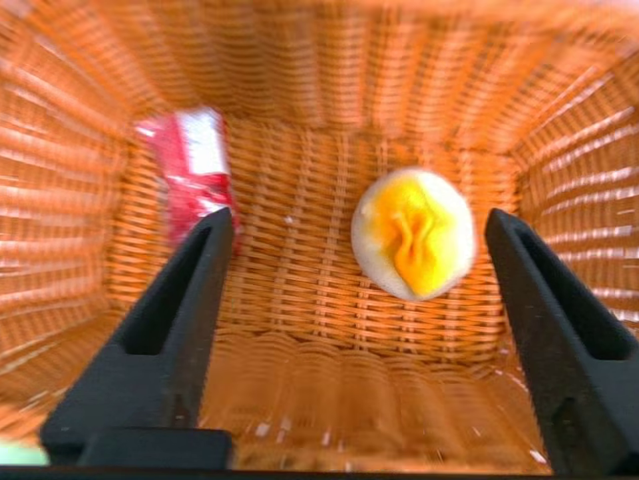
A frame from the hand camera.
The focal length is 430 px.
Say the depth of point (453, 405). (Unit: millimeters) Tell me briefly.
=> The depth of point (453, 405) is 193 millimeters.
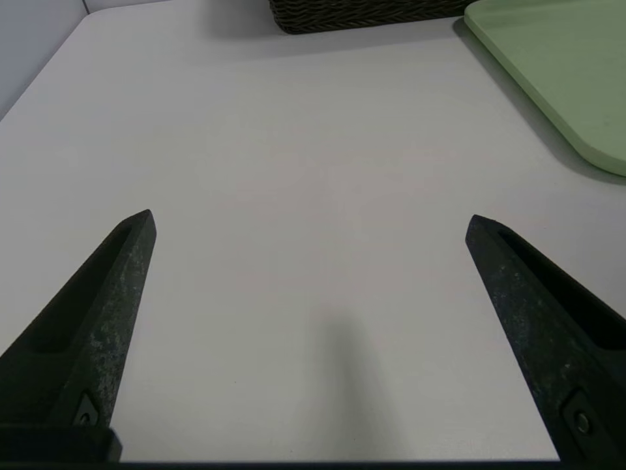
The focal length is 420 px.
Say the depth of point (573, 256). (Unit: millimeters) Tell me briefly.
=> The depth of point (573, 256) is 215 millimeters.
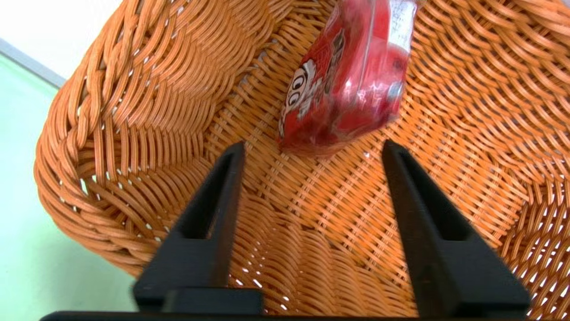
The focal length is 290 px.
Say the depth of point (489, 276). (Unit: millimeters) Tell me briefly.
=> The depth of point (489, 276) is 71 millimeters.
